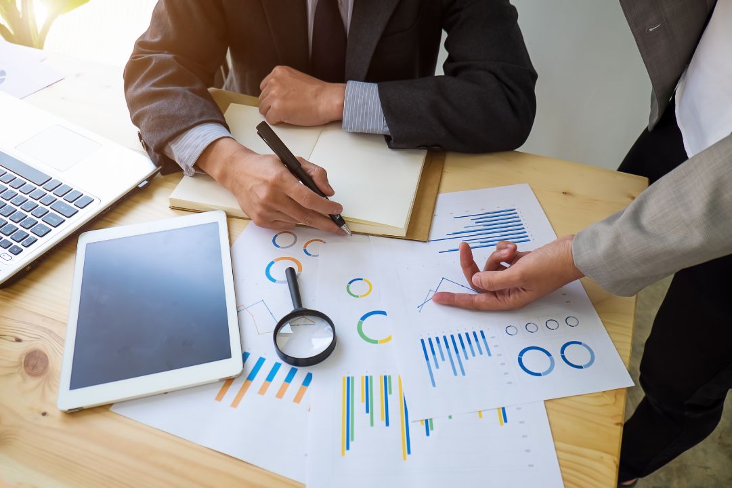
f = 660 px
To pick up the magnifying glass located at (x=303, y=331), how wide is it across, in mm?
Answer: 60
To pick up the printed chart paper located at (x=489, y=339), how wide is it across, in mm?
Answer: 210
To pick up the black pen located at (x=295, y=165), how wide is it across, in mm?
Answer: 13
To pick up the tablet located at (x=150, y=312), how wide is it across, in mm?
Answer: 195
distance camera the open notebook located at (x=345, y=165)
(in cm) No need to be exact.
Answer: 81
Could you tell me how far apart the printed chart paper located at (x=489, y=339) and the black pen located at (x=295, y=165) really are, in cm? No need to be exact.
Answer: 29
